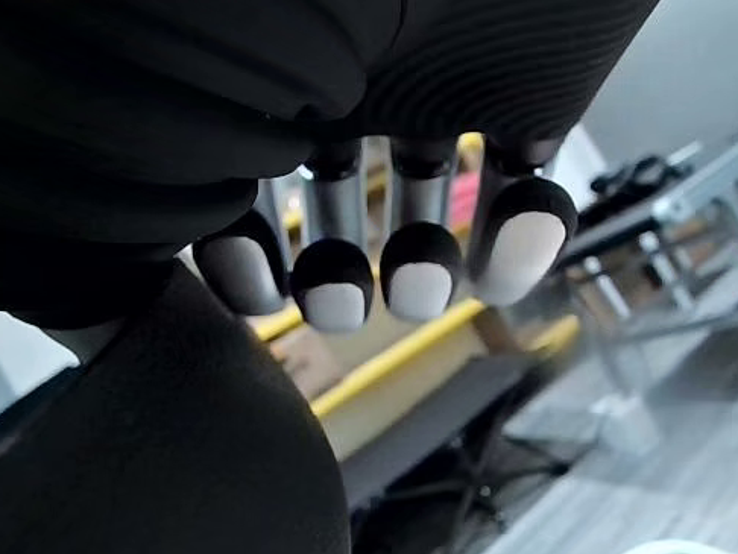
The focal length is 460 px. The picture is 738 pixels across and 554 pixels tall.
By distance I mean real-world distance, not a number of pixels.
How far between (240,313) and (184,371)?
0.032 meters

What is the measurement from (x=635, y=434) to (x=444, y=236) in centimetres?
152.9

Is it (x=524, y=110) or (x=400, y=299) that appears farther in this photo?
(x=400, y=299)

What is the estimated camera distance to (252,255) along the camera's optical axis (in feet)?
0.338

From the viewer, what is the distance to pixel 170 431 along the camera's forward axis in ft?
0.231

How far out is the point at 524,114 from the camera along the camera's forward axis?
0.290ft

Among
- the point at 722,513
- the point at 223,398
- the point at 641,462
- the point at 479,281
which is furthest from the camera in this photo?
the point at 641,462

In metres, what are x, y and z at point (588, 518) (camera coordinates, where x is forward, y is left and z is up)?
(1.205, -0.586, -0.645)

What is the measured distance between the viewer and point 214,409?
3.16 inches

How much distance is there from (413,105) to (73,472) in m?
0.079

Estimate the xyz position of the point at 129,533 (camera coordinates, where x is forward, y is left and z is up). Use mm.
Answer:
(61, 33, -36)

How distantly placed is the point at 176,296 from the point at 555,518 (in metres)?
1.493

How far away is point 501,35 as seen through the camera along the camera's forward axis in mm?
70

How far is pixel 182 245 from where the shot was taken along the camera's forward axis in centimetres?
7.1

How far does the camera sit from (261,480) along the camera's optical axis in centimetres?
8.4

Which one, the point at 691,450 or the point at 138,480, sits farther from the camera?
the point at 691,450

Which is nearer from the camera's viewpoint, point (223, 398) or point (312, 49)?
point (312, 49)

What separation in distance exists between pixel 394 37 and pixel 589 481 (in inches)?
62.14

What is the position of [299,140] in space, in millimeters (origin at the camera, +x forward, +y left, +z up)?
(67, 10, 19)

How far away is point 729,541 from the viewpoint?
91.0cm

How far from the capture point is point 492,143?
0.102 m

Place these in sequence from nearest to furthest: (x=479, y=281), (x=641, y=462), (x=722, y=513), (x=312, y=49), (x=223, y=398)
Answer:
(x=312, y=49) → (x=223, y=398) → (x=479, y=281) → (x=722, y=513) → (x=641, y=462)

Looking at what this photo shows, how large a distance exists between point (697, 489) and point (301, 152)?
4.600ft
